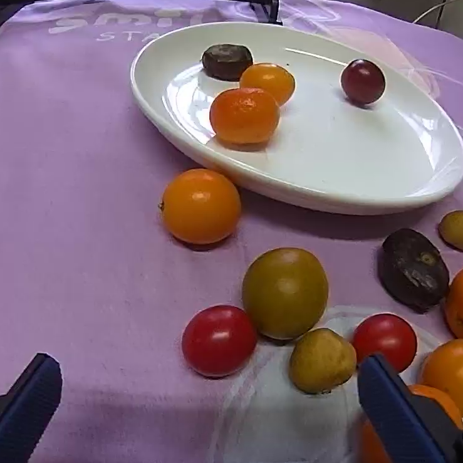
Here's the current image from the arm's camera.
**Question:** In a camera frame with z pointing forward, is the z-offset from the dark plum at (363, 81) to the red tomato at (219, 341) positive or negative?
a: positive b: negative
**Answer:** b: negative

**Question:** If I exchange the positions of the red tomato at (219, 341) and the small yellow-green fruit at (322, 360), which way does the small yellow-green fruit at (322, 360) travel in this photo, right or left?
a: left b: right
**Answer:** a: left

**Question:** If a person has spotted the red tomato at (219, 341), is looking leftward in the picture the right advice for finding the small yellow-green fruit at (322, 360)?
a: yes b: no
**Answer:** b: no

